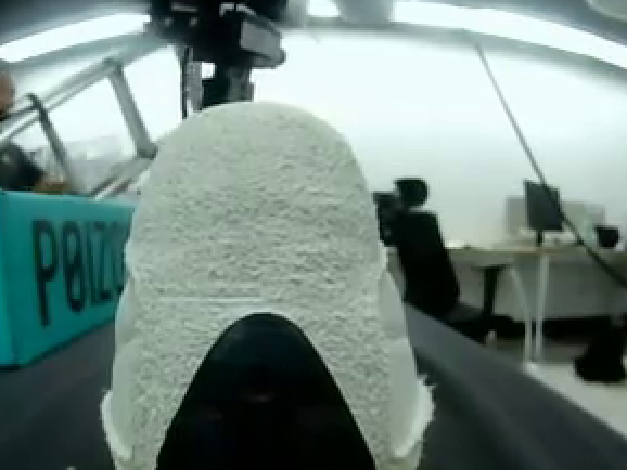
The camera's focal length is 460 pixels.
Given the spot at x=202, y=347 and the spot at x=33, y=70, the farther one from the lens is the spot at x=33, y=70.
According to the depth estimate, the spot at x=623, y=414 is 178 centimetres from the camera.
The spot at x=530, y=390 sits 25 centimetres from the camera.
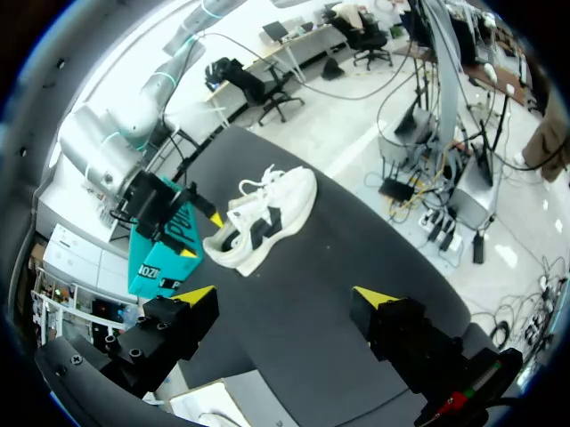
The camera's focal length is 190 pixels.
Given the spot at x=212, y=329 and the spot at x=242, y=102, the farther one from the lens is the spot at x=242, y=102.
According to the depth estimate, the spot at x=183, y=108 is 231 centimetres from the camera.
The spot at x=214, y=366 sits 34 centimetres from the camera.
